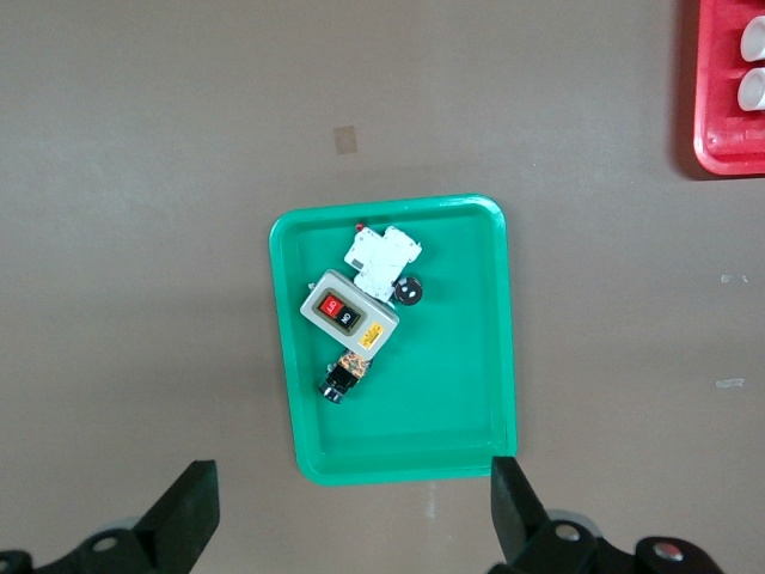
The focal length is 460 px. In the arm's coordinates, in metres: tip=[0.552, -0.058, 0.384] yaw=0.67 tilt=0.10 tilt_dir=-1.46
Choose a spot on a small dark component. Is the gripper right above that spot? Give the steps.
Small dark component: at (408, 292)
Spot straight below the gripper: (393, 296)
Gap right in the picture ≈ 0.016 m
Gap up in the picture ≈ 0.004 m
Picture right, in the arm's axes = (cos(yaw), sin(yaw)) = (cos(0.67), sin(0.67)) = (0.784, 0.621)
Picture up, in the arm's axes = (-sin(yaw), cos(yaw)) = (-0.621, 0.784)
Move = gap right * picture right + gap up * picture up = 0.016 * (0.784, 0.621) + 0.004 * (-0.621, 0.784) = (0.010, 0.013) m
New position = tip + move = (0.552, -0.058) + (0.010, 0.013) = (0.562, -0.045) m
Distance to move = sqrt(0.010^2 + 0.013^2) = 0.016 m
Lined up (within 0.02 m)? 0.016 < 0.02, so yes
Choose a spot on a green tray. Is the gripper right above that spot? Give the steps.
Green tray: at (428, 415)
Spot straight below the gripper: (393, 296)
Gap right in the picture ≈ 0.039 m
Gap up in the picture ≈ -0.158 m
Picture right, in the arm's axes = (cos(yaw), sin(yaw)) = (cos(0.67), sin(0.67)) = (0.784, 0.621)
Picture up, in the arm's axes = (-sin(yaw), cos(yaw)) = (-0.621, 0.784)
Move = gap right * picture right + gap up * picture up = 0.039 * (0.784, 0.621) + (-0.158) * (-0.621, 0.784) = (0.129, -0.100) m
New position = tip + move = (0.552, -0.058) + (0.129, -0.100) = (0.681, -0.158) m
Distance to move = sqrt(0.129^2 + (-0.100)^2) = 0.163 m
Lined up (within 0.02 m)? 0.163 >= 0.02, so no
